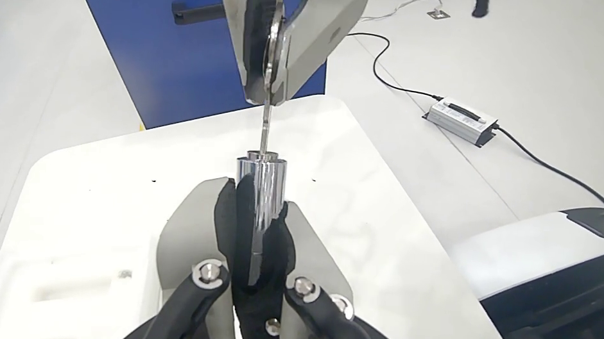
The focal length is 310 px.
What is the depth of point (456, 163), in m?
1.250
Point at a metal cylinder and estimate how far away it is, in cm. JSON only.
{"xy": [268, 171], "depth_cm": 11.5}
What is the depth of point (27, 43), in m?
2.490
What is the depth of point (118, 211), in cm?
46.6
